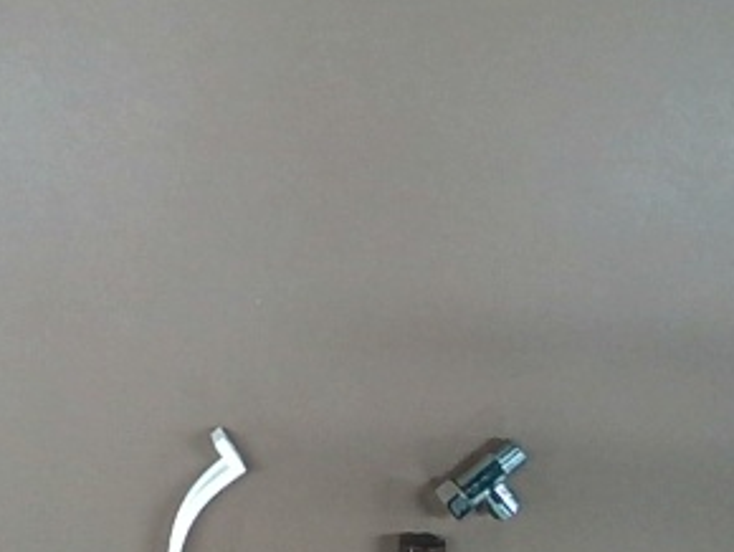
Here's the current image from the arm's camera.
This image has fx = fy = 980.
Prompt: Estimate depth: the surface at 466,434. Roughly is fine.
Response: about 63 centimeters

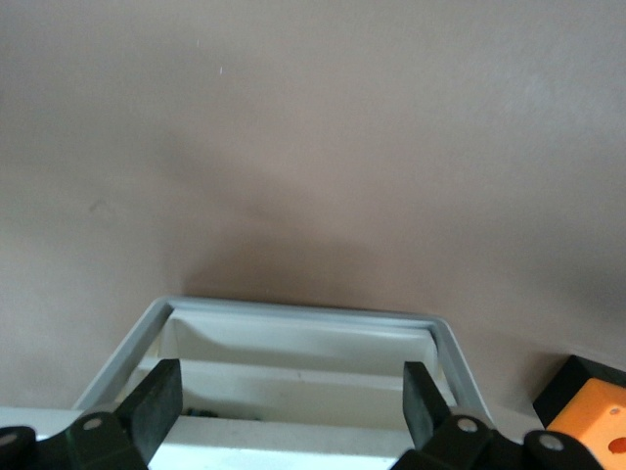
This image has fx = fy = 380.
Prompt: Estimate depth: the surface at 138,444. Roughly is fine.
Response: about 12 centimeters

